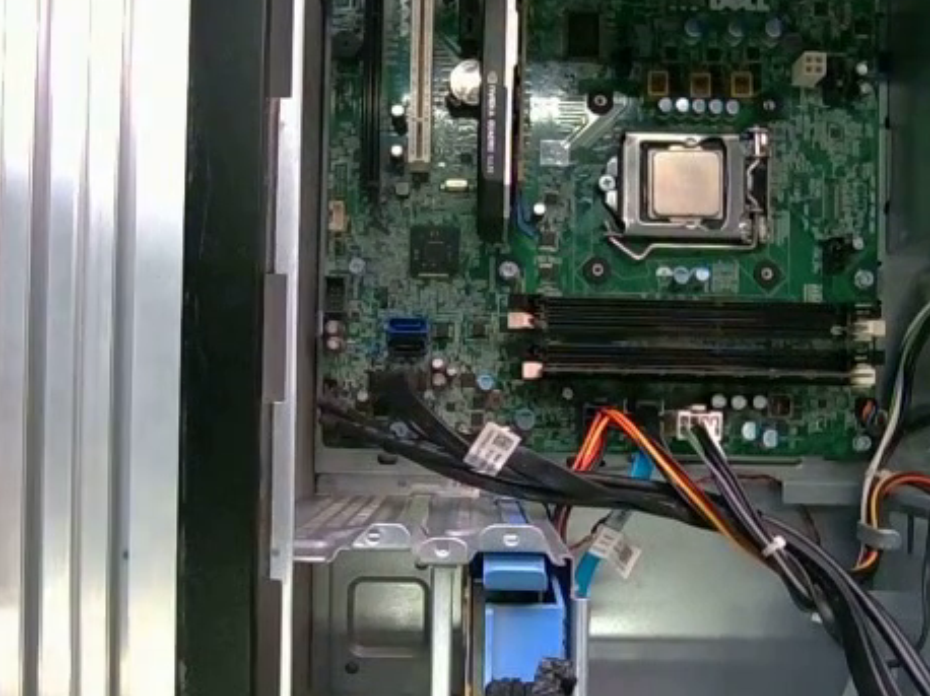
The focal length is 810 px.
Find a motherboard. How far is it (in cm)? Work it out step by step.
Location: (602, 181)
Endpoints: (327, 171), (881, 185)
Apparent size = √((881 − 327)² + (185 − 171)²) = 554 px
True size ≈ 24.5 cm
Depth = focal length × true size / apparent size = 810 × 24.5 / 554 = 35.8 cm
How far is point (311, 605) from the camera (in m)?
0.360
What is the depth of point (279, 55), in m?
0.198
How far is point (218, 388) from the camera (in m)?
0.192
